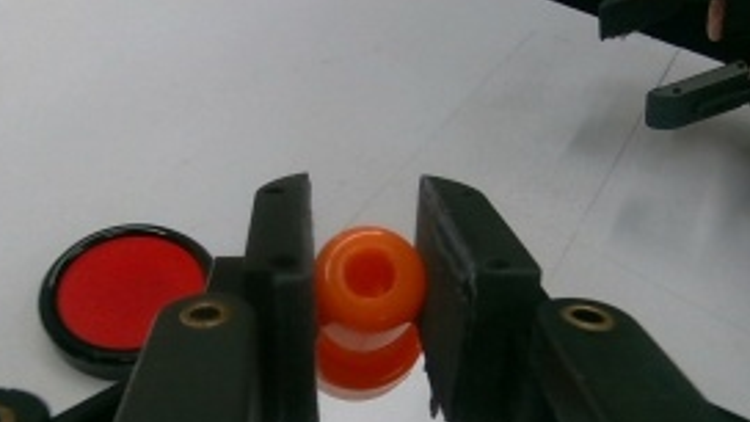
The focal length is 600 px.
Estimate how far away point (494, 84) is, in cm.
37.5
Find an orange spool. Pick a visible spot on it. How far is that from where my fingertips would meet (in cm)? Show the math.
Where the fingertips would meet: pixel (348, 258), depth ~ 10.8 cm
Orange spool: pixel (368, 266), depth ~ 10.5 cm
Ahead = object depth - fingertip depth = 10.5 - 10.8 = -0.3 cm
Right of the fingertips ~ 0.3 cm
Down from the fingertips ~ 0.1 cm
Straight-line distance = sqrt(ahead**2 + right**2 + down**2) = sqrt((-0.3)**2 + 0.3**2 + 0.1**2) = 0.4 cm
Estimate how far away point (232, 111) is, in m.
0.327
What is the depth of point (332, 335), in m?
0.106
